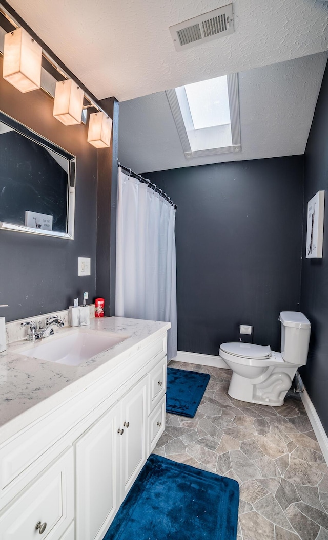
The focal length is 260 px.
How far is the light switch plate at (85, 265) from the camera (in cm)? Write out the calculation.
Endpoints: (84, 257), (84, 276)
Actual size ≈ 12.6 cm
Size in pixels = 276 - 257 = 19 px
Distance from the camera = focal length × actual size / size in pixels = 260 × 12.6 / 19 = 172.4 cm
